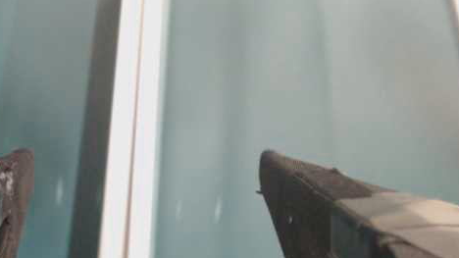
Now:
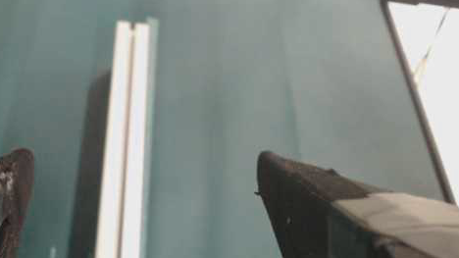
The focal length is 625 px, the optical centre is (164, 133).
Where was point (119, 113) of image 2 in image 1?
[128, 35]
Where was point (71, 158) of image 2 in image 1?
[77, 85]
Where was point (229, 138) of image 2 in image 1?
[249, 61]
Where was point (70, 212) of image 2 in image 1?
[76, 145]
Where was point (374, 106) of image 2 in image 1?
[410, 23]
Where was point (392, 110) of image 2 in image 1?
[430, 27]
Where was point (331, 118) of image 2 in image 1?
[362, 37]
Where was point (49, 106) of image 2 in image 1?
[52, 26]
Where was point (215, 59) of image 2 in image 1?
out of view
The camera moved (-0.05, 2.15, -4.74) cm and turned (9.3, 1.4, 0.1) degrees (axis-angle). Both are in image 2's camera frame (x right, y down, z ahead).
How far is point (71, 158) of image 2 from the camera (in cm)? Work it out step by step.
Same point in image 1: (77, 85)
Lens distortion: small
Corrected for the turn = (77, 85) rotated by (-9.3, -1.4, -0.1) degrees = (61, 187)
Shift in y = 187 - 158 = 29 px
Pixels from centre = 187 - 133 = 54 px
Depth = (focal length * move down - pixels from centre * move ahead) / shift = (625 * 2.15 - 54 * (-4.74)) / 29 = (1343.75 - (-255.96)) / 29 = 1599.71 / 29 = 55.2 cm
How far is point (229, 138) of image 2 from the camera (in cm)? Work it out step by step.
Same point in image 1: (249, 61)
Lens distortion: small
Corrected for the turn = (249, 61) rotated by (-9.3, -1.4, -0.1) degrees = (233, 163)
Shift in y = 163 - 138 = 25 px
Pixels from centre = 163 - 133 = 30 px
Depth = (focal length * move down - pixels from centre * move ahead) / shift = (625 * 2.15 - 30 * (-4.74)) / 25 = (1343.75 - (-142.2)) / 25 = 1485.95 / 25 = 59.4 cm
